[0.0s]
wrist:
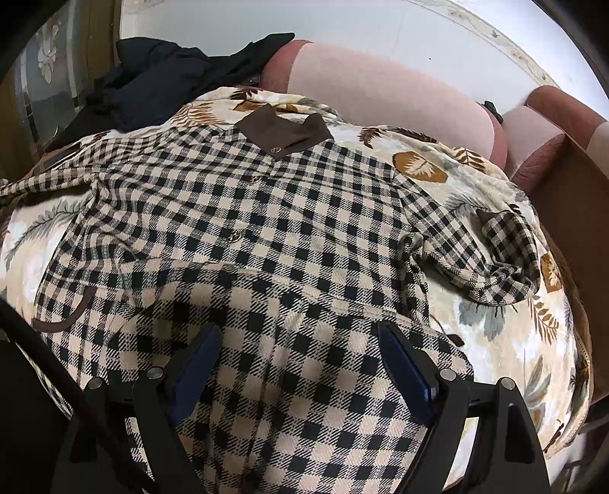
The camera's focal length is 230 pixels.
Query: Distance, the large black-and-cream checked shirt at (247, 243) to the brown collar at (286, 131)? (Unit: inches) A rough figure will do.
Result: about 10 inches
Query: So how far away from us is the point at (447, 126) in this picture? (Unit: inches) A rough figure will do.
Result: about 19 inches
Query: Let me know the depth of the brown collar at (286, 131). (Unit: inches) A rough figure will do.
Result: about 14 inches
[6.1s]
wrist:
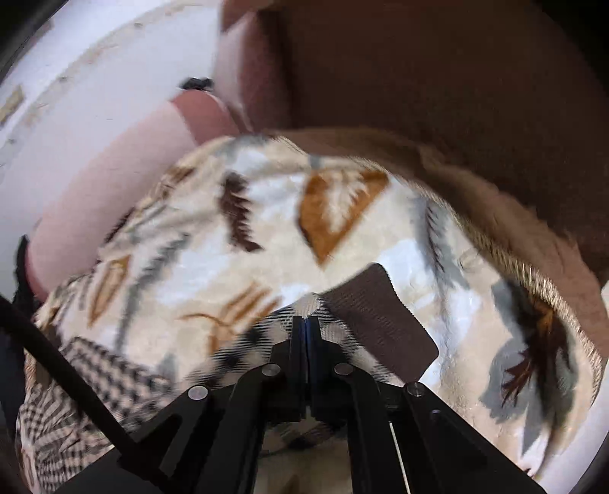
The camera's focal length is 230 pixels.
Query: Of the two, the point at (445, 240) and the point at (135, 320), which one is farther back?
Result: the point at (135, 320)
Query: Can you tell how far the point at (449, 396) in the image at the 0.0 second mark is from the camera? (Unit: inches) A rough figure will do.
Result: about 2 inches
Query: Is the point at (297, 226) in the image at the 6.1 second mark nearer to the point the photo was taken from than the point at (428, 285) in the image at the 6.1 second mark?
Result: nope
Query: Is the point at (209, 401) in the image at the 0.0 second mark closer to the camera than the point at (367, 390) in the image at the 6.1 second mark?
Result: nope
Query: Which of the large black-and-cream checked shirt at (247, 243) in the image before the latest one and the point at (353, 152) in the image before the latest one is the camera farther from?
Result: the point at (353, 152) in the image before the latest one
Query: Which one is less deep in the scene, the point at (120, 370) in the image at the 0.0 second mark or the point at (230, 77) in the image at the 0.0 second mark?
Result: the point at (120, 370) in the image at the 0.0 second mark
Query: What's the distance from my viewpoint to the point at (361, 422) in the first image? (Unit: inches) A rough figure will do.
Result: about 5 inches
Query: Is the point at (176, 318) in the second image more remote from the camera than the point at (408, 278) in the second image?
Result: yep
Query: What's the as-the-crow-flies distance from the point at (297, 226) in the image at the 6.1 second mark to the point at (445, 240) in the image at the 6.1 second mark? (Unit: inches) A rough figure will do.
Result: about 6 inches
